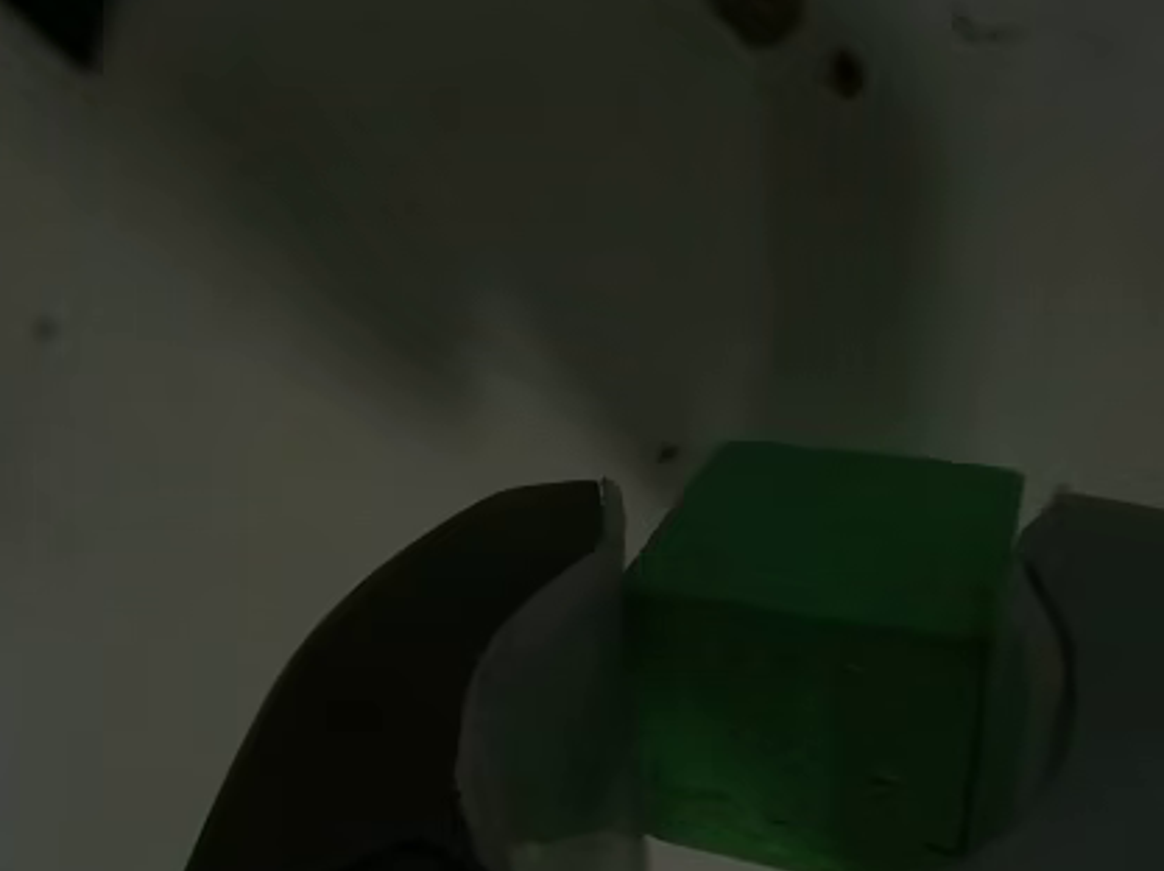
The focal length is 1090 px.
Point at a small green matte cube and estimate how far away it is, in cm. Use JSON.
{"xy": [816, 598], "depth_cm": 10.7}
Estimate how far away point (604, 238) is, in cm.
15.5
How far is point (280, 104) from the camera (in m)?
0.161
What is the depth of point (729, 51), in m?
0.136
